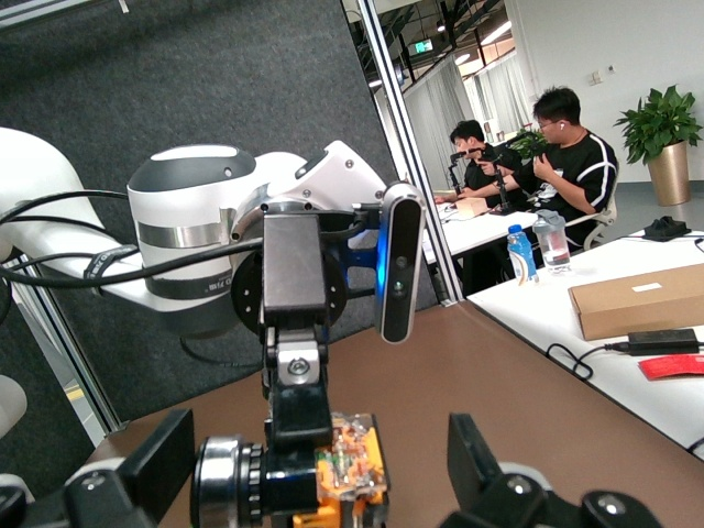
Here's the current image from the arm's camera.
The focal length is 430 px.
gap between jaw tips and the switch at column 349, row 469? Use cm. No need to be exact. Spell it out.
Two centimetres.
